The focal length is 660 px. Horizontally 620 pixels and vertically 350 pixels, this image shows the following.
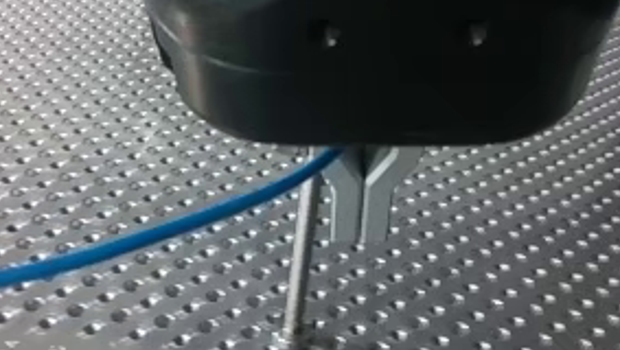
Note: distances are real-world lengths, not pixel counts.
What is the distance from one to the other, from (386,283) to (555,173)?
0.176 m

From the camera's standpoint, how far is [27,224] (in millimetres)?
350

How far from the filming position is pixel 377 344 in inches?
12.17

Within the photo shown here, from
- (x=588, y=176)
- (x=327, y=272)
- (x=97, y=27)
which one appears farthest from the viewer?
(x=97, y=27)

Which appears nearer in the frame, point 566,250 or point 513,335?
point 513,335

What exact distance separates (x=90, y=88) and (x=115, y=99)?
23 mm

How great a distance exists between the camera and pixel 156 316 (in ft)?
1.008

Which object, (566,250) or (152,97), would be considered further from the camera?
(152,97)

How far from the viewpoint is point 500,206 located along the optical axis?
1.351ft

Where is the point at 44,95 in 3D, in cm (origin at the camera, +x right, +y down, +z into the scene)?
(-18.3, -5.5, 46.3)

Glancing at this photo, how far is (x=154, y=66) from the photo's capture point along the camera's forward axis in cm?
51.6

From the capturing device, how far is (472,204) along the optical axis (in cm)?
41.1

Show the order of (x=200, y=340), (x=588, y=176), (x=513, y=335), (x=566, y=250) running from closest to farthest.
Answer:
(x=200, y=340) → (x=513, y=335) → (x=566, y=250) → (x=588, y=176)

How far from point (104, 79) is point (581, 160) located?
0.348 metres

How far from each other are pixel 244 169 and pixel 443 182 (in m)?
0.128

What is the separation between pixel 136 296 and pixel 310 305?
0.273 feet

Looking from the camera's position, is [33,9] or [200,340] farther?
[33,9]

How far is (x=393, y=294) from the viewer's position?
337mm

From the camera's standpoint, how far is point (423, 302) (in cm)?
33.4

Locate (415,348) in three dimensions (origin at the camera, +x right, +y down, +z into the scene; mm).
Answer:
(49, 82, 309)

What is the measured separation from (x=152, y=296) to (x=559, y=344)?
0.198m

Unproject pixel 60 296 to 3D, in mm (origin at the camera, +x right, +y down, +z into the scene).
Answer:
(-119, 58, 316)

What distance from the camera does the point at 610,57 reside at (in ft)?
2.095
